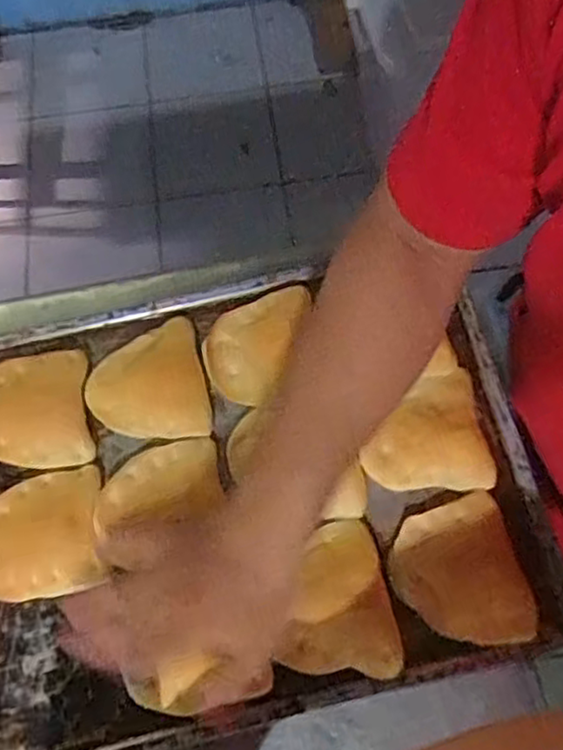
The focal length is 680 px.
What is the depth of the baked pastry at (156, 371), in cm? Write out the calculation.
Endpoints: (84, 388), (208, 388)
Physical span: about 10.0 cm
Span in the image = 208 - 84 = 124 px
Distance = focal length * physical span / span in the image = 680 * 10.0 / 124 = 54.8 cm
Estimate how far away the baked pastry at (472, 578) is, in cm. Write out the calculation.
Endpoints: (439, 505), (496, 647)
Physical span: about 11.0 cm
Span in the image = sqrt((496 - 439)^2 + (647 - 505)^2) = 153 px
Distance = focal length * physical span / span in the image = 680 * 11.0 / 153 = 48.9 cm
